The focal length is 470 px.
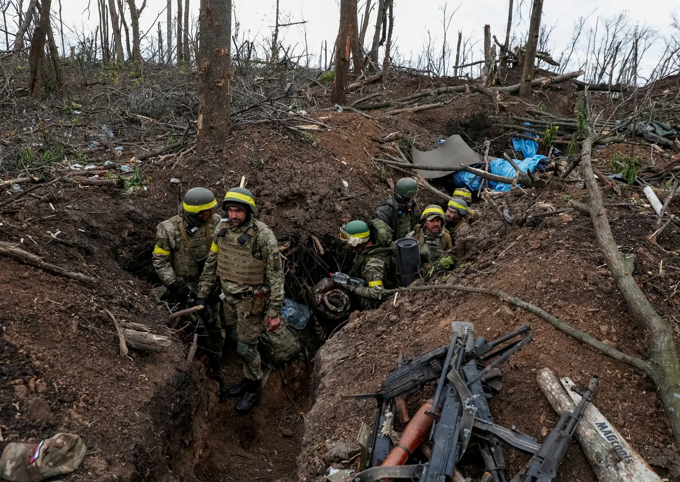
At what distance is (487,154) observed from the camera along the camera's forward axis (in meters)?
8.48

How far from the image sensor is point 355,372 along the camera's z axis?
3.80m

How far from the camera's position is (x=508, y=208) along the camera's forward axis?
4.93m

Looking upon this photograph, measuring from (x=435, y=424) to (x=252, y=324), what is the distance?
2949 mm

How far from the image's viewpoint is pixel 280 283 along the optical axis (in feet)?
15.7

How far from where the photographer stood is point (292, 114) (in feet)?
25.3

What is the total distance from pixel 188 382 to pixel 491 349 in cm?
249

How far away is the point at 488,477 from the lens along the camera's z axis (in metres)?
2.29

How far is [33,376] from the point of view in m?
3.05

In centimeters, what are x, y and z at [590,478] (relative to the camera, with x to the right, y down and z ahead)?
(125, 119, 232)

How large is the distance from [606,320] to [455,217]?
10.7 ft

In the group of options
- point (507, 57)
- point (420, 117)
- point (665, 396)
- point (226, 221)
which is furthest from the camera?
point (507, 57)

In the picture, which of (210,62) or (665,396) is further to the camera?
(210,62)

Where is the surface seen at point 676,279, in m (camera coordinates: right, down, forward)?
(2.45, 0.28, 3.39)

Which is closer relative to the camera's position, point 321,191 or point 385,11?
point 321,191

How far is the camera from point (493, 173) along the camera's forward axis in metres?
8.03

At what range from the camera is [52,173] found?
6027 mm

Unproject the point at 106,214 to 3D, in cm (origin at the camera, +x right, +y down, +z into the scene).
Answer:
(-269, -31, 537)

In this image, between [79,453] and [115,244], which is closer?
[79,453]

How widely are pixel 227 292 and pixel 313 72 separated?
35.7ft

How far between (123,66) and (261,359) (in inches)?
433

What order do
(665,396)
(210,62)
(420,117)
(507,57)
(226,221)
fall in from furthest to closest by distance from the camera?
(507,57), (420,117), (210,62), (226,221), (665,396)

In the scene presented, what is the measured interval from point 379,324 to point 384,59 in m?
9.85
